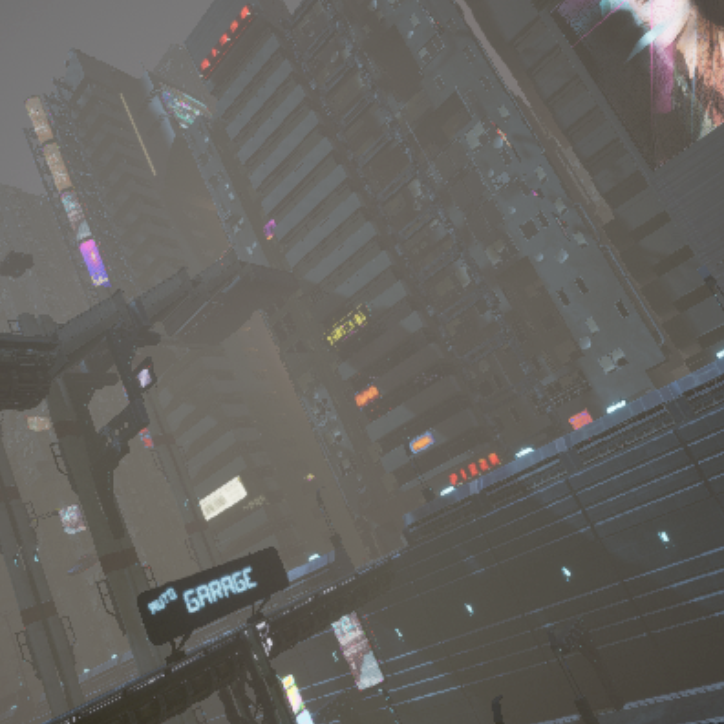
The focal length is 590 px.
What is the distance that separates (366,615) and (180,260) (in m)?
49.2

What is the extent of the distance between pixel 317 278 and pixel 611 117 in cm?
2582

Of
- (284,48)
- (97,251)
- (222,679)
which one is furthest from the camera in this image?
(97,251)

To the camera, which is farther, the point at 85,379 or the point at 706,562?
the point at 85,379

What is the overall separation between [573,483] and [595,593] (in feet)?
19.7

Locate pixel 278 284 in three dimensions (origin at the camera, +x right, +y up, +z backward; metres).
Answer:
(-7.55, 6.74, -53.73)

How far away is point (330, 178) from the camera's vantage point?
174 ft

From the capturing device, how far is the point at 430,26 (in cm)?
5154

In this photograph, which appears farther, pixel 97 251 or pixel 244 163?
pixel 97 251

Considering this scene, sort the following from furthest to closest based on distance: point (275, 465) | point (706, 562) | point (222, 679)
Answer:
point (275, 465) → point (706, 562) → point (222, 679)

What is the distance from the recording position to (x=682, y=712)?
85.4 ft

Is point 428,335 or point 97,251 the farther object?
point 97,251

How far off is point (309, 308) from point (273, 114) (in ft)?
58.9

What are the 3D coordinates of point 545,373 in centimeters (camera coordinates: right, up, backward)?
(1453, -114, -4655)

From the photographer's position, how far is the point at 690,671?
92.2ft

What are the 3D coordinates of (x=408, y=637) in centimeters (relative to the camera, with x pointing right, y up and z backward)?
(304, -1821, -3687)

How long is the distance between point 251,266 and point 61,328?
1997 cm

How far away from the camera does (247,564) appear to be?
25.8 m

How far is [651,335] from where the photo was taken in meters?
41.4

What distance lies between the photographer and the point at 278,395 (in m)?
71.6

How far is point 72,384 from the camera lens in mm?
37892

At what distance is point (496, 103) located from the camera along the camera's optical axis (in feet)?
158

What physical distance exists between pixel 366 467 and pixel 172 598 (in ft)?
104
